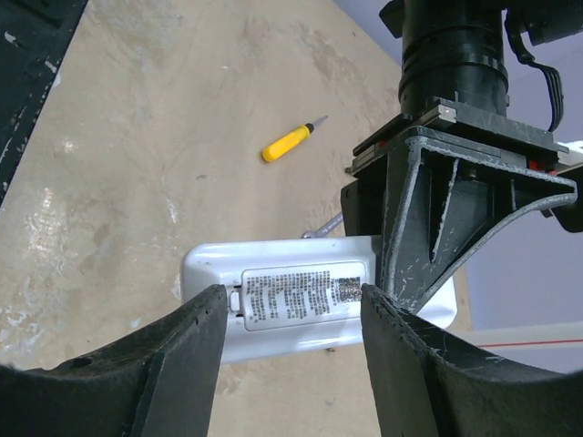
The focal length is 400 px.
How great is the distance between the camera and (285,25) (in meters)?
0.559

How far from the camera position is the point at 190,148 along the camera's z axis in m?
0.390

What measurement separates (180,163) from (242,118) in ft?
0.350

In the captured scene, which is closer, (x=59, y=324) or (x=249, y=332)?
(x=249, y=332)

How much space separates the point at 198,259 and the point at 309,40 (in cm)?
52.1

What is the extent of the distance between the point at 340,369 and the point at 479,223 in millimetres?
305

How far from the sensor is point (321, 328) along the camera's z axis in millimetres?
162

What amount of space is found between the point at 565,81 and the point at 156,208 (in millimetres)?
810

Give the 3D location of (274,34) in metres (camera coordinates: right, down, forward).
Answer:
(-0.023, -0.250, 0.538)

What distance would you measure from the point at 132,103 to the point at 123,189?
85 mm

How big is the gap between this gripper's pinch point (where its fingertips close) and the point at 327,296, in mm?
22

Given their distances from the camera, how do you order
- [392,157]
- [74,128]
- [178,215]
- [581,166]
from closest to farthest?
[392,157] → [581,166] → [74,128] → [178,215]

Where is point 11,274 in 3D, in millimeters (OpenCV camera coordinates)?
(-186, 37, 263)

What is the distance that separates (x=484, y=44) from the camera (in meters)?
0.210

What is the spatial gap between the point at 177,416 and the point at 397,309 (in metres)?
0.063

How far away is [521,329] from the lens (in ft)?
1.445

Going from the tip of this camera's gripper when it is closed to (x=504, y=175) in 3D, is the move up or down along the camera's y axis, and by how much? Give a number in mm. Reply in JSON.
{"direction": "up", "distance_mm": 49}

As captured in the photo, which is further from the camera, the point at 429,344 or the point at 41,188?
the point at 41,188

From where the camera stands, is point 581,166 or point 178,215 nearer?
point 581,166

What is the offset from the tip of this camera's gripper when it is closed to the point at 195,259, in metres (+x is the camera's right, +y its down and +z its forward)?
(-0.038, -0.012, 0.009)

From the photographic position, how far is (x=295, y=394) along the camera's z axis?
391 mm

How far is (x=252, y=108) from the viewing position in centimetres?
46.6

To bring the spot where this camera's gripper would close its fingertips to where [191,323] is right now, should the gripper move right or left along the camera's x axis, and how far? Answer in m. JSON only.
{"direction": "left", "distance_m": 0.025}

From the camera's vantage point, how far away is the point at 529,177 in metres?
0.188

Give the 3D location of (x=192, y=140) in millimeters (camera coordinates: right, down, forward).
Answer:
(-98, -77, 394)

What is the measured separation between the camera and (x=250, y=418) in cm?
35.0

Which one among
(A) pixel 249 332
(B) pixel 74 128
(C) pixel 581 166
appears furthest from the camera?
(B) pixel 74 128
